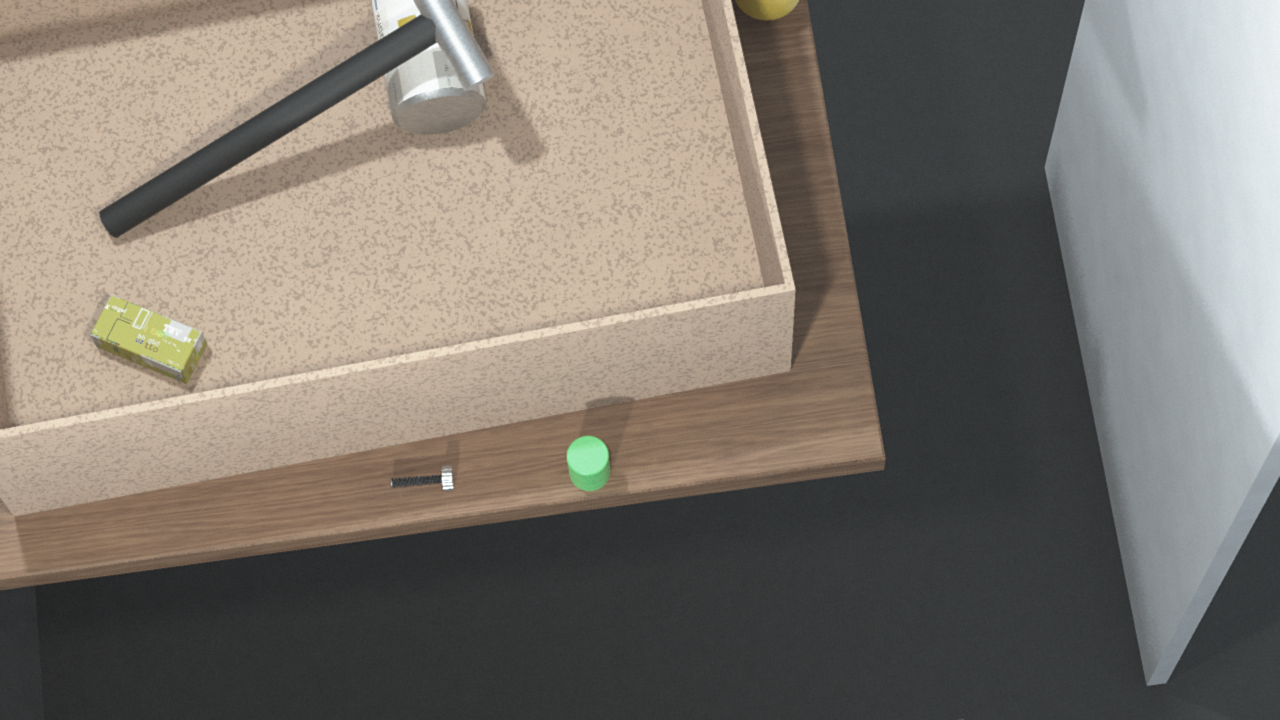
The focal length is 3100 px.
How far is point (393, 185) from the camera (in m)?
2.427
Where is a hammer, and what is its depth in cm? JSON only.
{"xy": [306, 107], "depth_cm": 235.7}
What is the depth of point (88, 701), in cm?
315.4
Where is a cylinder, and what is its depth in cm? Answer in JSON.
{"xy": [588, 463], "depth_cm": 230.5}
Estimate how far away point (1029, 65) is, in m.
3.372
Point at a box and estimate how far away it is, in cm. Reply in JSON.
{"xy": [149, 339], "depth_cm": 235.7}
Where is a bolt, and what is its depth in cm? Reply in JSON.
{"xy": [428, 480], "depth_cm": 233.3}
